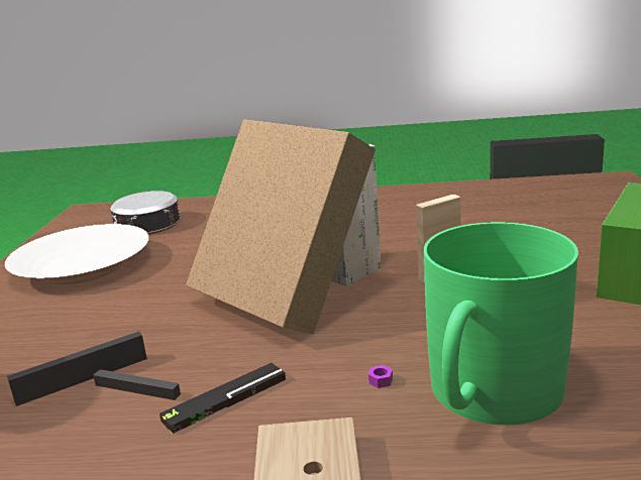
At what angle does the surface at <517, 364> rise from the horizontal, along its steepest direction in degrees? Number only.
89
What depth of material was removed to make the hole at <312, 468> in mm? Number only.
9
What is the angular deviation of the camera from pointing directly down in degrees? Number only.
69
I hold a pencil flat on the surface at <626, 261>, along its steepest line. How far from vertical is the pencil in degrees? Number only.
0
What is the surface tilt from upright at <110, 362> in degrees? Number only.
0
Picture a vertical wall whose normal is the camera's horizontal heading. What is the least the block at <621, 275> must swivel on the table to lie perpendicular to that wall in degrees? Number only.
34
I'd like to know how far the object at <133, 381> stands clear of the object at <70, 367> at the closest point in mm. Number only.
7
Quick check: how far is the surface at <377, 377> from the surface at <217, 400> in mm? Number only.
117
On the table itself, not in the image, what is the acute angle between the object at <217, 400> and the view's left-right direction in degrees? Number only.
37
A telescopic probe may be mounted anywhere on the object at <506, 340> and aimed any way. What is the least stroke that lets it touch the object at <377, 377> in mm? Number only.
28
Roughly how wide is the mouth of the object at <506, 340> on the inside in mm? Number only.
95
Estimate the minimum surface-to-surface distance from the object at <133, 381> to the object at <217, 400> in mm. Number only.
17
